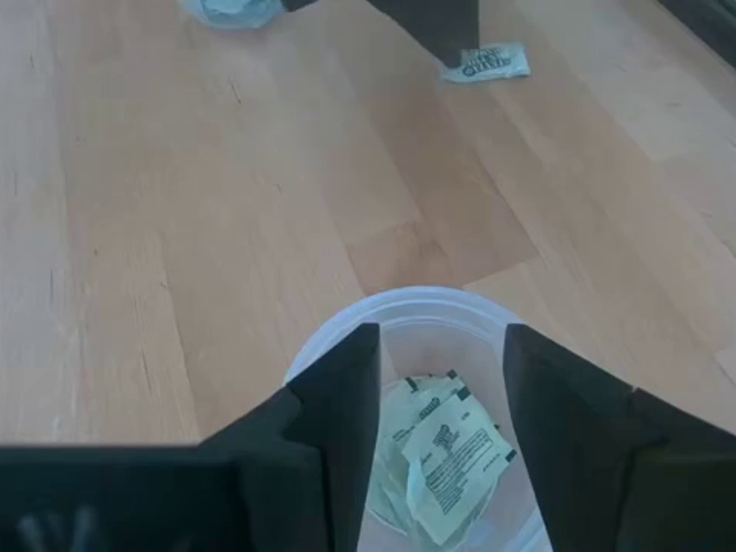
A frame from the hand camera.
**Question:** Please tell me the depth of pixel column 568, row 230 as seen from the camera.
a: 129 mm
b: 265 mm
c: 544 mm
**Answer:** b

**Question:** Depth to pixel column 157, row 72, please.
a: 520 mm
b: 156 mm
c: 233 mm
d: 348 mm
**Answer:** d

**Question:** Figure out whether pixel column 666, row 85 or pixel column 735, row 201 is nearer the camera.
a: pixel column 666, row 85
b: pixel column 735, row 201
**Answer:** b

**Question:** Estimate the camera's range to pixel column 666, row 128.
a: 297 mm
b: 437 mm
c: 137 mm
d: 201 mm
**Answer:** a

